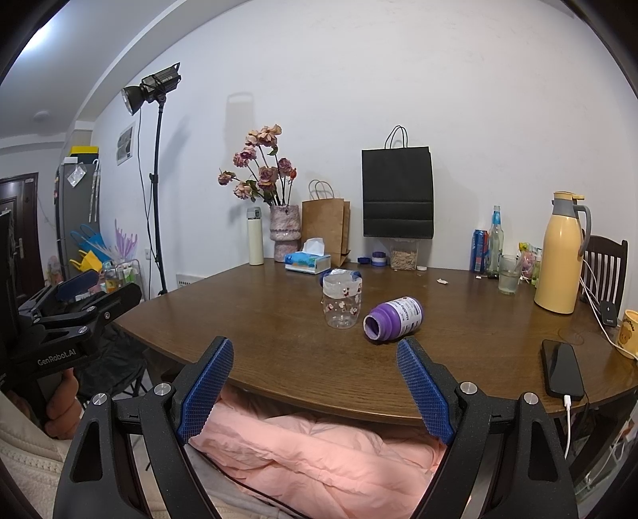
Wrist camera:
- brown table (x, y): column 278, row 351
- depth margin the spot at pixel column 247, row 142 over the spot at pixel column 184, row 299: 24.6 centimeters
